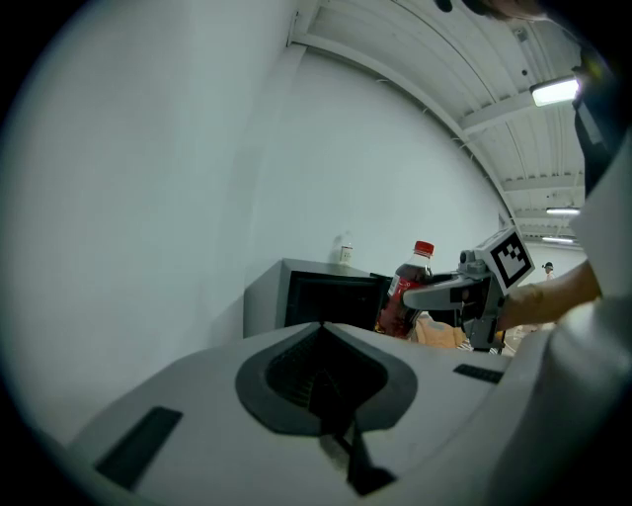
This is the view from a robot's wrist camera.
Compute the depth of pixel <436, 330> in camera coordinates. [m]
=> About 0.971 meters.
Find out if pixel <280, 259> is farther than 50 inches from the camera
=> no
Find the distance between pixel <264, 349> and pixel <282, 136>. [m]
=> approx 0.981 meters
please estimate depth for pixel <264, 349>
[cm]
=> About 6.1 centimeters from the camera.
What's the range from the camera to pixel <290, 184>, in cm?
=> Close to 76.5 centimeters.
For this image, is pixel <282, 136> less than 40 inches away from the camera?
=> yes
